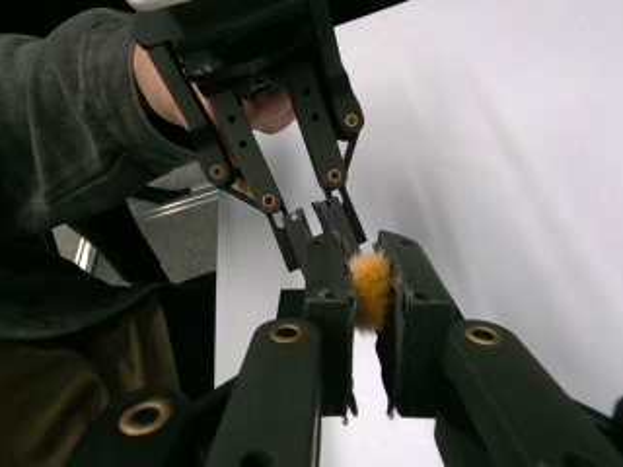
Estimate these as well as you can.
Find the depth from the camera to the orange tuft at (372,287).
9.0 cm.
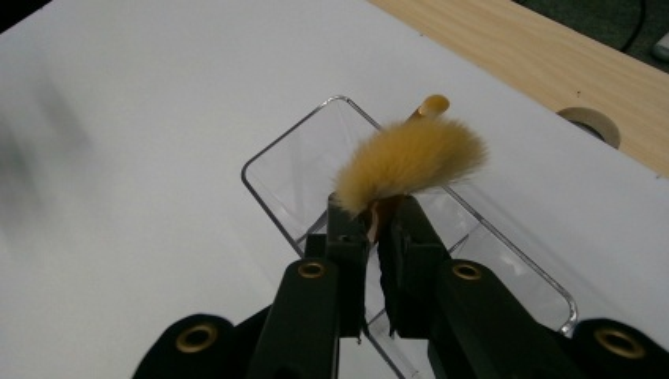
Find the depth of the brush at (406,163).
8.5 cm.
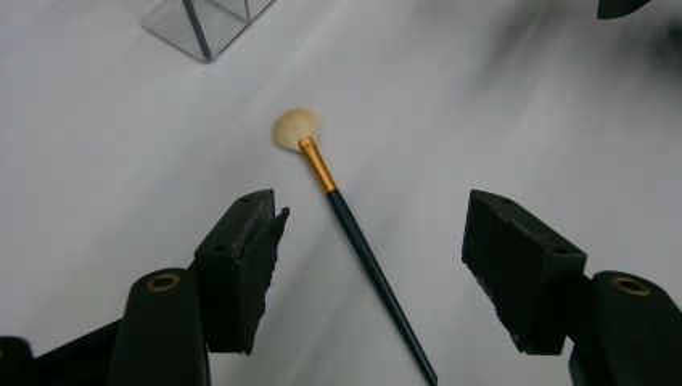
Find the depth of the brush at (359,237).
18.0 cm.
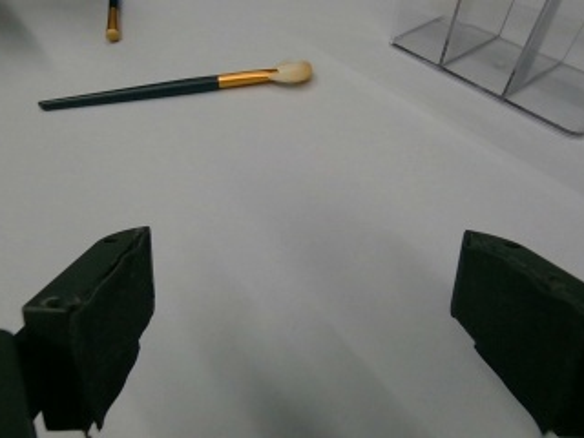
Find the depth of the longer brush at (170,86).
22.7 cm.
